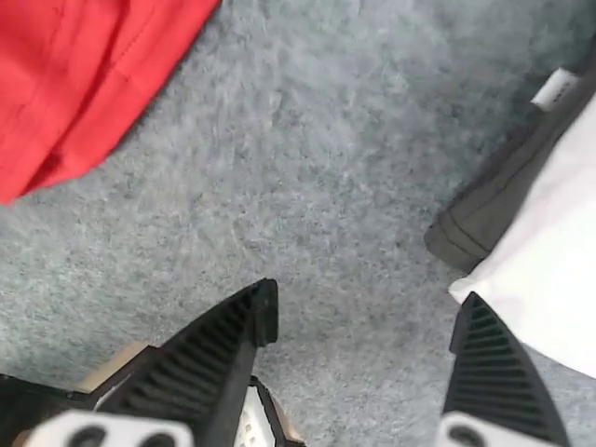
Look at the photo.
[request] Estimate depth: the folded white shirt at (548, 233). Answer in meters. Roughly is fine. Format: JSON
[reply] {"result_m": 0.15}
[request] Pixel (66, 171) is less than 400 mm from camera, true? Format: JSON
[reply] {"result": true}
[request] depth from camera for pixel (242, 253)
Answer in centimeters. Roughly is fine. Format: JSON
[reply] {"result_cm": 21}
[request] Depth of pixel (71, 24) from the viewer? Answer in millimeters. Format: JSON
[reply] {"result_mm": 152}
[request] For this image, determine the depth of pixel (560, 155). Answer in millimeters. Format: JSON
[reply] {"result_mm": 155}
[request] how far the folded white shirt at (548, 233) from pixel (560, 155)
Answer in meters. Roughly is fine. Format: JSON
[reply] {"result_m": 0.03}
